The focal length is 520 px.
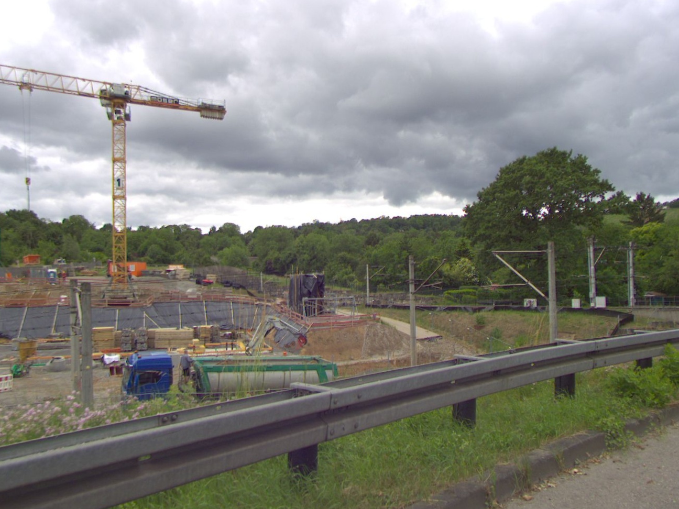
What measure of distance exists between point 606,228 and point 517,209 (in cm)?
2142

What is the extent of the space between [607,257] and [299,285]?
36270 millimetres

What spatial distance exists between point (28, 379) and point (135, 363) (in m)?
17.4

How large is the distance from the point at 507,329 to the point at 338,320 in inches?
659

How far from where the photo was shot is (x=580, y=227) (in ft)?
218

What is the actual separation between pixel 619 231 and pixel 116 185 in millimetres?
63671

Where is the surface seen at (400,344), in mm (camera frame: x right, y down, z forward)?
(5846, 8630, 52134)

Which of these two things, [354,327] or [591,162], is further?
[591,162]

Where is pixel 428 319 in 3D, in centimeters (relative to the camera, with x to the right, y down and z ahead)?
(1016, 729, 6119)

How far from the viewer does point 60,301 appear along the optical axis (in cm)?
6292

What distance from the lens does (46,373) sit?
3824 cm

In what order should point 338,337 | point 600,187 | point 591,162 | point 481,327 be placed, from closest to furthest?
point 338,337
point 481,327
point 600,187
point 591,162

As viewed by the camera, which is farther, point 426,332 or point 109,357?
point 426,332

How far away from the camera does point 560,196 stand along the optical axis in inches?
2444

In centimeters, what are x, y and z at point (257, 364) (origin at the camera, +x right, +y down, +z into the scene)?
(-431, 555, 2683)

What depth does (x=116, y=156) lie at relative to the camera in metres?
68.0

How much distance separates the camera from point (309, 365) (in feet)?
92.7

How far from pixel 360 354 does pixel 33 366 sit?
1128 inches

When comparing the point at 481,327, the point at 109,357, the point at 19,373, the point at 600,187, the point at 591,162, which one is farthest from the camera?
the point at 591,162

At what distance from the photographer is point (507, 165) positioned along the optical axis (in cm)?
7302

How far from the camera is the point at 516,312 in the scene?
54.1m

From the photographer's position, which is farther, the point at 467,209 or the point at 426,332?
the point at 467,209

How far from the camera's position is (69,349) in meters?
51.5
